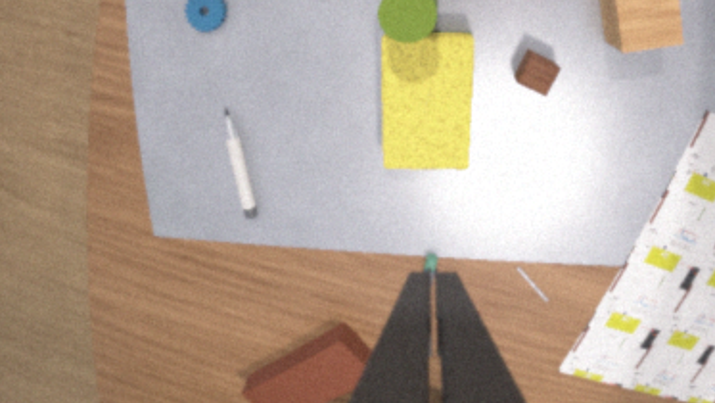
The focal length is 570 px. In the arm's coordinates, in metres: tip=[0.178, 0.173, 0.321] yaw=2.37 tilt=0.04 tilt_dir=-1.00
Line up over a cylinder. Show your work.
Cylinder: at (409, 10)
Spot straight below the gripper: (440, 49)
Gap right in the image ~ -0.019 m
Gap up in the image ~ 0.035 m
Image right, in the arm's axes = (cos(yaw), sin(yaw)) = (cos(2.37), sin(2.37)) = (-0.717, 0.697)
Image up, in the arm's axes = (-sin(yaw), cos(yaw)) = (-0.697, -0.717)
Move = gap right * image right + gap up * image up = -0.019 * (-0.717, 0.697) + 0.035 * (-0.697, -0.717) = (-0.011, -0.038) m
Target = tip + move = (0.178, 0.173) + (-0.011, -0.038) = (0.167, 0.135) m
Distance to move = sqrt((-0.011)**2 + (-0.038)**2) = 0.040 m
Already lined up (within 0.02 m)? 0.040 >= 0.02, so no
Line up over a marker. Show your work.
Marker: at (240, 169)
Spot straight below the gripper: (440, 49)
Gap right in the image ~ -0.167 m
Gap up in the image ~ -0.100 m
Image right, in the arm's axes = (cos(yaw), sin(yaw)) = (cos(2.37), sin(2.37)) = (-0.717, 0.697)
Image up, in the arm's axes = (-sin(yaw), cos(yaw)) = (-0.697, -0.717)
Move = gap right * image right + gap up * image up = -0.167 * (-0.717, 0.697) + (-0.100) * (-0.697, -0.717) = (0.189, -0.045) m
Target = tip + move = (0.178, 0.173) + (0.189, -0.045) = (0.367, 0.128) m
Distance to move = sqrt(0.189**2 + (-0.045)**2) = 0.194 m
Already lined up (within 0.02 m)? 0.194 >= 0.02, so no
